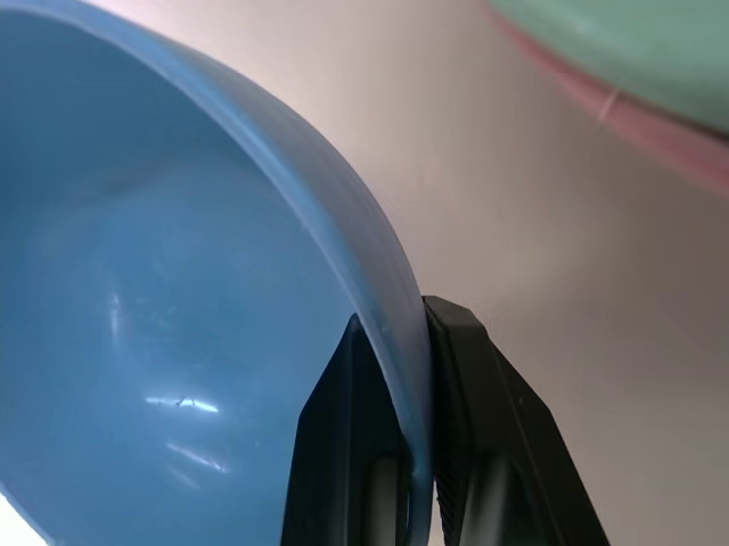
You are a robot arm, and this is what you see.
| the blue bowl at pixel (x=172, y=317) observed depth (m) | 0.141 |
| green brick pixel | Not visible |
| camera range to the surface at (x=98, y=372) (m) | 0.144 |
